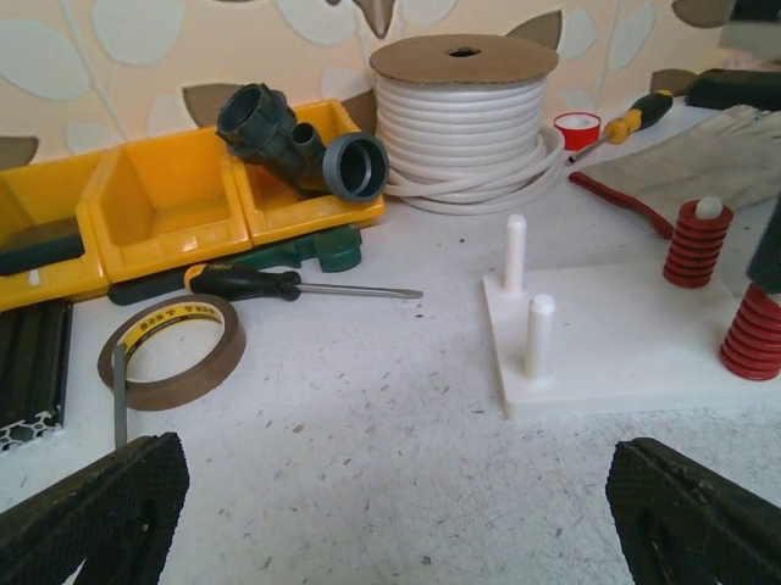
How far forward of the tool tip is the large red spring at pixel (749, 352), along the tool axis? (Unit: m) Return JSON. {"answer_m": 0.146}
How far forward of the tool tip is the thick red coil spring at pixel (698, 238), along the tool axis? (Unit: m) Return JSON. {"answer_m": 0.216}
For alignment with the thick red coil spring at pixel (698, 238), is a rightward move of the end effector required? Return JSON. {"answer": true}
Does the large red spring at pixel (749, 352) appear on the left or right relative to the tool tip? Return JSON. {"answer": "right"}
